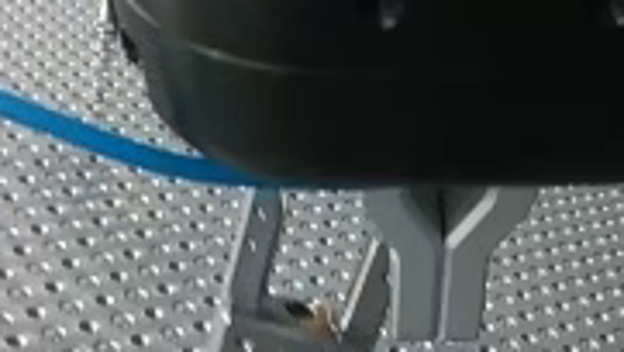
(1) Is the metal clip at (291,346) less than 10 centimeters out from the lens? Answer yes or no.
Solution: No.
(2) Along the viewing direction, how far away is the surface at (187,232)? Tell me briefly.
Solution: The scene depth at the surface at (187,232) is 48.2 centimeters.
(3) How far into the scene is the surface at (125,326), counting from the camera? Answer in a sentence.
Solution: The picture puts the surface at (125,326) at a depth of 40.3 centimeters.
(4) Work out how far the surface at (139,181) is from the camera's viewpoint. Answer in a sentence.
Solution: The camera sees the surface at (139,181) at a depth of 51.5 centimeters.
(5) How far is it from the surface at (125,326) over to the metal clip at (291,346)? Answer in a sentence.
Solution: The actual distance between the surface at (125,326) and the metal clip at (291,346) is close to 21.5 centimeters.
(6) What's the depth to the surface at (618,243)? Answer in a sentence.
Solution: The range from the camera to the surface at (618,243) is 59.5 centimeters.
